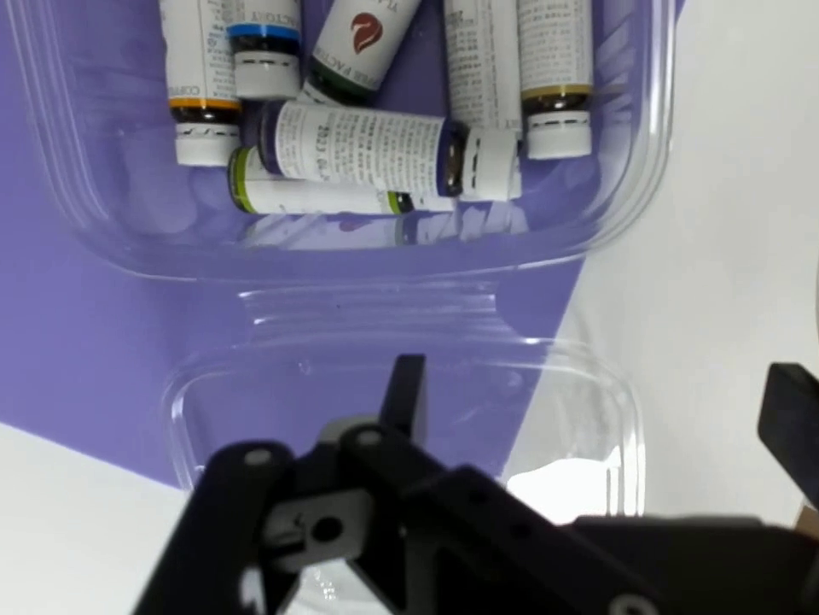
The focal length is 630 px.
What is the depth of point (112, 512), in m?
0.284
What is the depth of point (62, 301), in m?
0.262
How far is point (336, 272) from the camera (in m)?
0.247
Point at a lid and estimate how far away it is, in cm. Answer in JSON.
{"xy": [558, 131], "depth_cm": 20.8}
